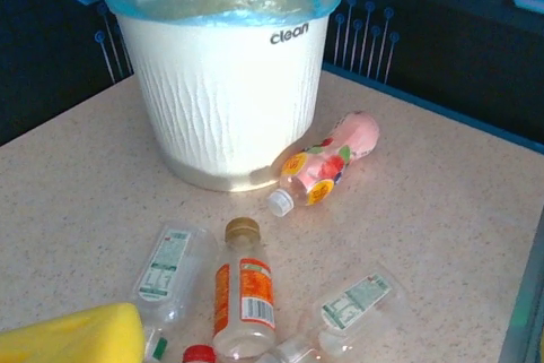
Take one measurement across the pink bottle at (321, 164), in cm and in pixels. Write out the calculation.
Physical span ≈ 5.7 cm
Endpoints: (310, 148), (336, 183)
Span in pixels = √((336 − 310)² + (183 − 148)²) = 44 px
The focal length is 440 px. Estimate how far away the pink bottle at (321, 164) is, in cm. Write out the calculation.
Distance from the camera = focal length × physical span ÷ span in pixels = 440 × 5.7 ÷ 44 = 57.0 cm
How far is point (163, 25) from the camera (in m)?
0.41
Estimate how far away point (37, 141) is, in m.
0.63
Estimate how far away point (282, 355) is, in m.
0.40
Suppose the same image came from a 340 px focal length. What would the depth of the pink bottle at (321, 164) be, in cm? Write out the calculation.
Distance from the camera = focal length × physical span ÷ span in pixels = 340 × 5.7 ÷ 44 = 44.0 cm
